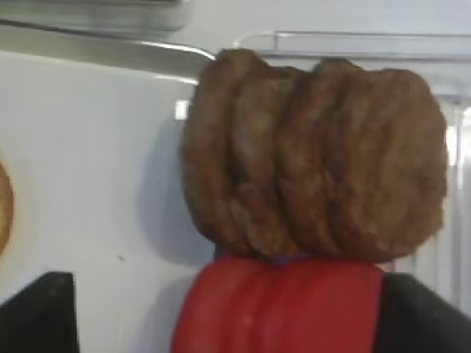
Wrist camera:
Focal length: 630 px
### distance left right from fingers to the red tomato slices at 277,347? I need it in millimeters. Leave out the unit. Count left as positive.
-23

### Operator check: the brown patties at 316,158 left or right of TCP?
right

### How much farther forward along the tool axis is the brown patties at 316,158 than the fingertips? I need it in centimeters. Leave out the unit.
15.4

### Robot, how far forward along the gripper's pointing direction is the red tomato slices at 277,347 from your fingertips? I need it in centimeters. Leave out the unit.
12.7

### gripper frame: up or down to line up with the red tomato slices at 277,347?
down

